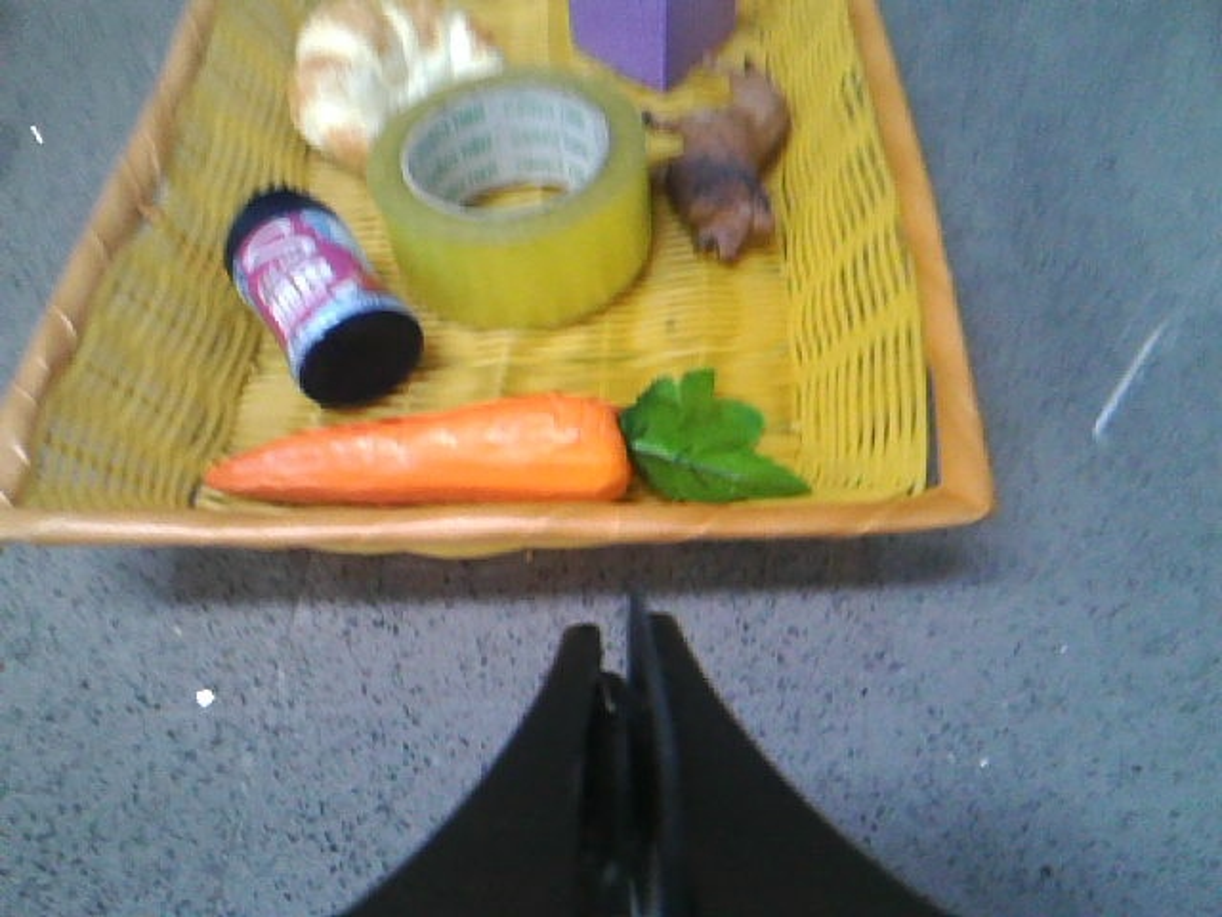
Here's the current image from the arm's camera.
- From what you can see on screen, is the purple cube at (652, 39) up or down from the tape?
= up
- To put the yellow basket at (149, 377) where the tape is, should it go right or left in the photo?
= right
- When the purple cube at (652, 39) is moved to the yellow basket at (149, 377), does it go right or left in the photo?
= left
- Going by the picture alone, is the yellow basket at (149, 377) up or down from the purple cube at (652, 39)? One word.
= down
